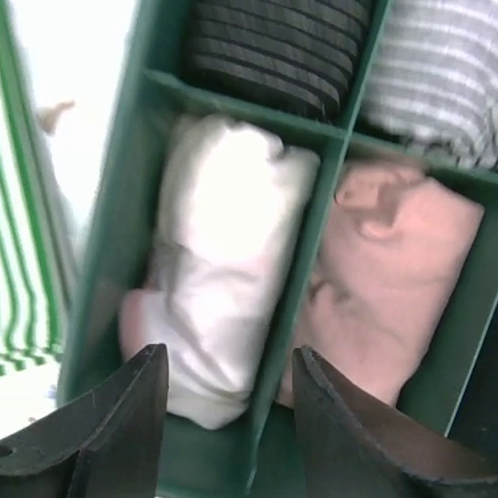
lateral gap from the fingertips to the green divided tray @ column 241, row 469:
right 4 mm
